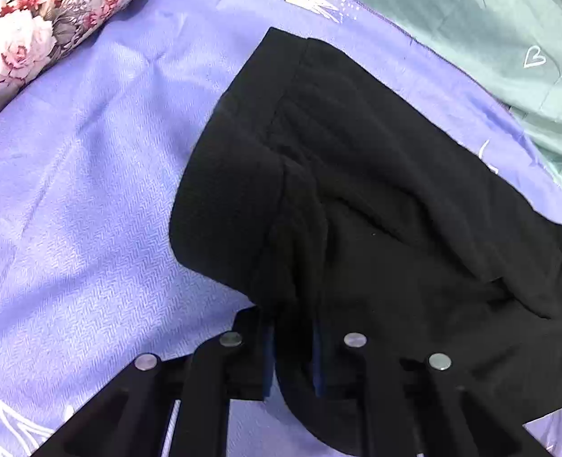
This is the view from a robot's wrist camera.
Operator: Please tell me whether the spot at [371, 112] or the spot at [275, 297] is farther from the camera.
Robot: The spot at [371, 112]
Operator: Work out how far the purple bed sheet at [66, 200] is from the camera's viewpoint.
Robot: 0.140m
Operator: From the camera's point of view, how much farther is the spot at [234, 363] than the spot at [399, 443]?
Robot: 0.032m
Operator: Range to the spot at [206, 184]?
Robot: 0.145m
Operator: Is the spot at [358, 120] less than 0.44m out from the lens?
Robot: Yep
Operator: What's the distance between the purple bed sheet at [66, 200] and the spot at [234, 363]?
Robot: 0.153m
